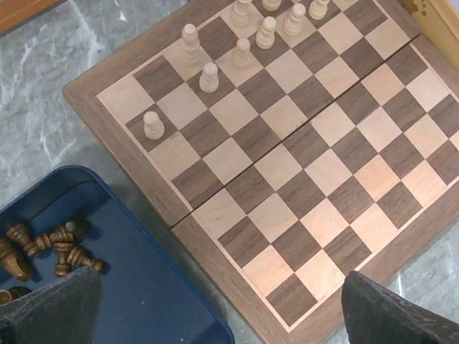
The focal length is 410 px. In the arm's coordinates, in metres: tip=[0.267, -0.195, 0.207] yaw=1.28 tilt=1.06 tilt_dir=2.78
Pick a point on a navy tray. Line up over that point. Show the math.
Navy tray: pixel (159, 321)
Spot straight below the gripper: (199, 287)
Gap right in the image ≈ -0.032 m
Gap up in the image ≈ -0.027 m
Image right, in the arm's axes = (cos(yaw), sin(yaw)) = (cos(1.28), sin(1.28)) = (0.287, 0.958)
Image up, in the arm's axes = (-sin(yaw), cos(yaw)) = (-0.958, 0.287)
Move = gap right * image right + gap up * image up = -0.032 * (0.287, 0.958) + (-0.027) * (-0.958, 0.287) = (0.017, -0.038) m
Goal = tip + move = (0.267, -0.195) + (0.017, -0.038) = (0.284, -0.233) m
Distance to move = sqrt(0.017^2 + (-0.038)^2) = 0.042 m
Lined up before the move (within 0.02 m)? 0.042 >= 0.02, so no
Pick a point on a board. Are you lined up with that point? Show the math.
Board: pixel (312, 186)
Spot straight below the gripper: (199, 287)
Gap right in the image ≈ 0.090 m
Gap up in the image ≈ 0.083 m
Image right, in the arm's axes = (cos(yaw), sin(yaw)) = (cos(1.28), sin(1.28)) = (0.287, 0.958)
Image up, in the arm's axes = (-sin(yaw), cos(yaw)) = (-0.958, 0.287)
Move = gap right * image right + gap up * image up = 0.090 * (0.287, 0.958) + 0.083 * (-0.958, 0.287) = (-0.054, 0.110) m
Goal = tip + move = (0.267, -0.195) + (-0.054, 0.110) = (0.213, -0.085) m
Distance to move = sqrt((-0.054)^2 + 0.110^2) = 0.123 m
Lined up (within 0.02 m)? 0.123 >= 0.02, so no
